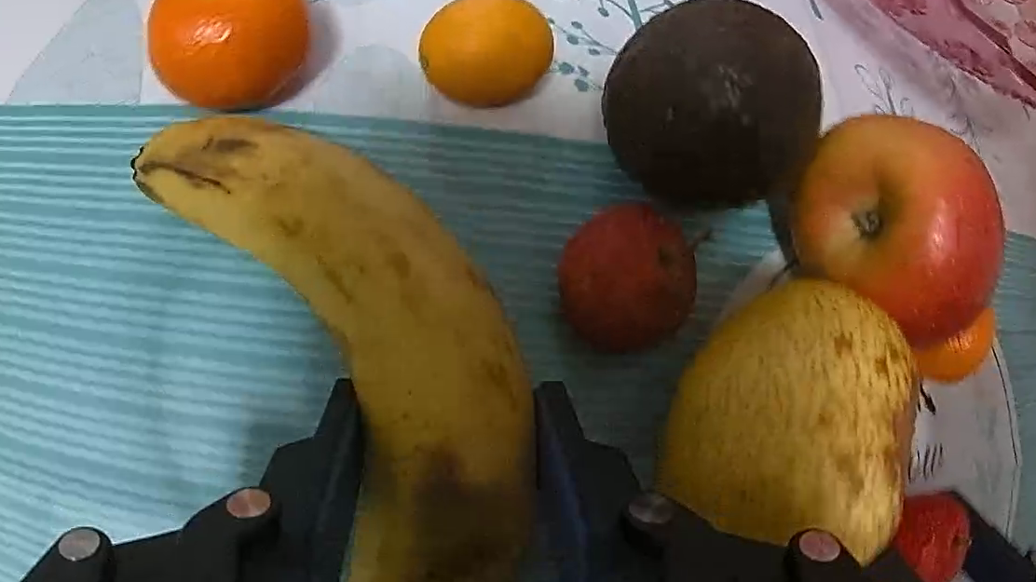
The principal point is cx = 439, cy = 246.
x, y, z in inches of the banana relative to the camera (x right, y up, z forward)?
(-0.1, -0.5, 4.0)
